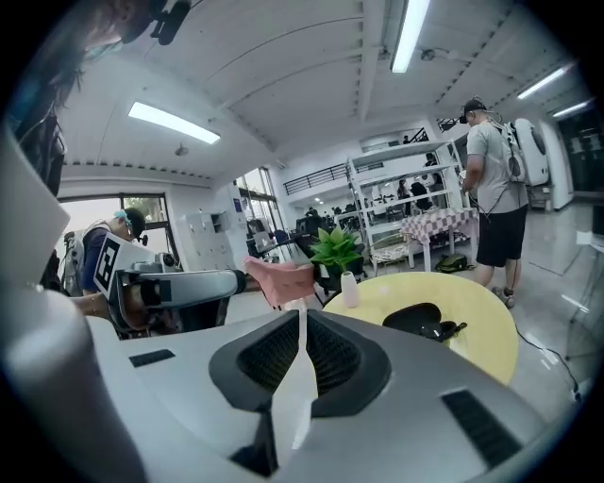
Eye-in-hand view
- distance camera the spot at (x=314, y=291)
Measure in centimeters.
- The camera is 162.3 centimeters from the spot at (x=314, y=291).
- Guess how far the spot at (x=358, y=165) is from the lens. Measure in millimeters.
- It's roughly 2340 millimeters from the lens.
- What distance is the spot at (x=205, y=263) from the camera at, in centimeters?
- Somewhere near 235.7 centimeters.
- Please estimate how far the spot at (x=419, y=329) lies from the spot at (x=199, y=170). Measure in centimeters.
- 393.1 centimeters or so.
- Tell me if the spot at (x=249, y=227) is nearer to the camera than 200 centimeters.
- Nope
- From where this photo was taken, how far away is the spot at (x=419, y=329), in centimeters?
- I'd say 25.8 centimeters.
